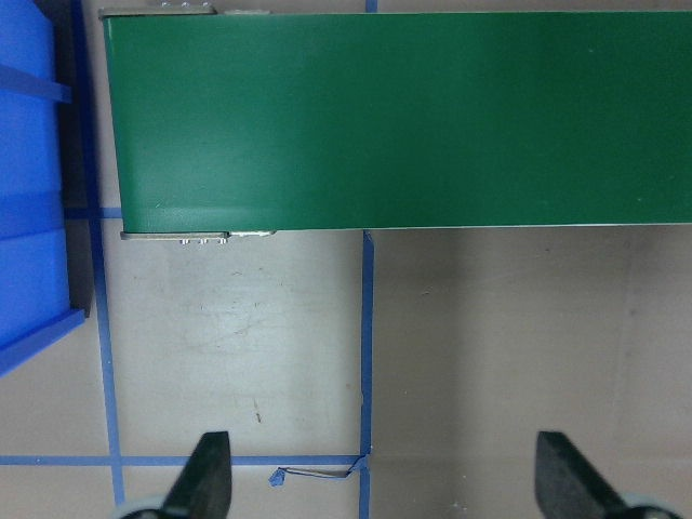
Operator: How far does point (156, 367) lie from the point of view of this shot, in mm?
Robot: 465 millimetres.
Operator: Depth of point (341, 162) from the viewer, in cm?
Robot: 36.5 centimetres.
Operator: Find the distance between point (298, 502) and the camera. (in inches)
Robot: 19.4 inches.
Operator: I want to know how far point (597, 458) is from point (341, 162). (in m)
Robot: 0.386 metres.
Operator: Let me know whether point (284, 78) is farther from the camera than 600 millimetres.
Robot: No.
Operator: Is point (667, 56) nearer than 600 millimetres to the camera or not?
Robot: Yes.
